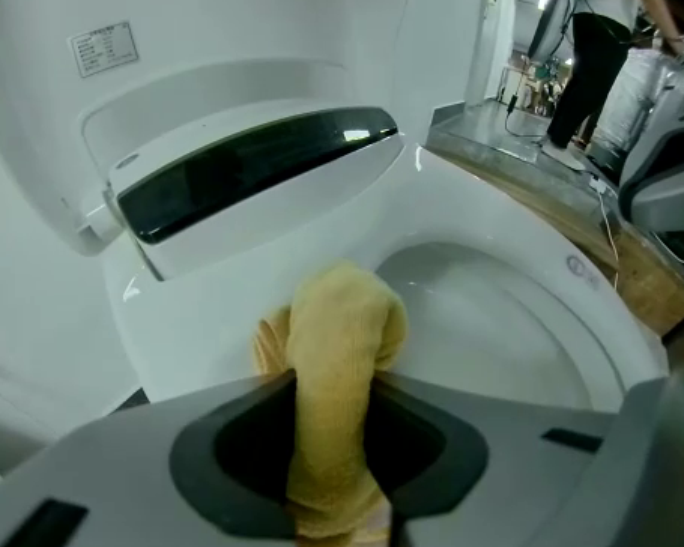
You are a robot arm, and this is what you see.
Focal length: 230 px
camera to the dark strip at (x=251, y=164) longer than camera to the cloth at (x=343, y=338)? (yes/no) yes
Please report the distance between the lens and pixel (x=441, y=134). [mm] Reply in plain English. The distance between the lens and pixel (x=441, y=134) is 1011 mm.
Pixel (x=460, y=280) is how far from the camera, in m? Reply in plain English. In this image, the depth of pixel (x=460, y=280) is roughly 0.271 m.
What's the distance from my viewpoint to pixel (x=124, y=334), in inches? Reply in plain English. Along the camera's viewing axis, pixel (x=124, y=334) is 3.6 in out.
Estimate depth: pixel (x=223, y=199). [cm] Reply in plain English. The range from the camera to pixel (x=223, y=199) is 12.3 cm.
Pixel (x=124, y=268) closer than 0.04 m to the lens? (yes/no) no
